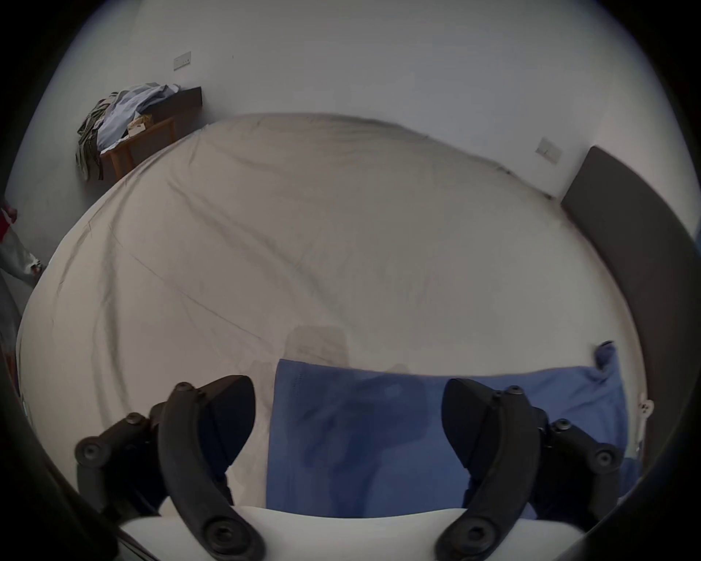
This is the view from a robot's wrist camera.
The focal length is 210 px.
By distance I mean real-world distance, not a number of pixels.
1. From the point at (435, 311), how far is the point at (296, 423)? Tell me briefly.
~158 millimeters
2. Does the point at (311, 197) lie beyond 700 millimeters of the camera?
No.
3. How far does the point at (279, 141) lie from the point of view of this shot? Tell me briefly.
Roughly 458 millimeters.
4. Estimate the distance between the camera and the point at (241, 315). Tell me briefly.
The point at (241, 315) sits about 164 millimeters away.
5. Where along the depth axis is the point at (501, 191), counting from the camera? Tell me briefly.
The camera is 505 millimeters from the point at (501, 191).
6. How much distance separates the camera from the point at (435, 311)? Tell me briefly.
It's 195 millimeters away.
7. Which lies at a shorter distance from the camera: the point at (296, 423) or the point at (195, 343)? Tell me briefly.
That's the point at (296, 423).
